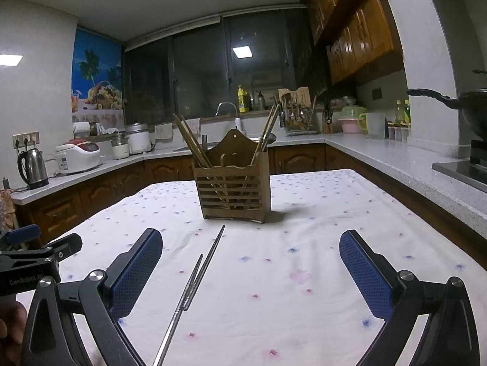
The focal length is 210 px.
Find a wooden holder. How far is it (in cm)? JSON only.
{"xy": [234, 189], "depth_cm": 41.2}
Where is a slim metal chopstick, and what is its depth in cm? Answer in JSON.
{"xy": [194, 281], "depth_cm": 24.7}
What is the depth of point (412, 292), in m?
0.051
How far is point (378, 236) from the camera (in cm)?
28.2
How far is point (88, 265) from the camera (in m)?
0.259
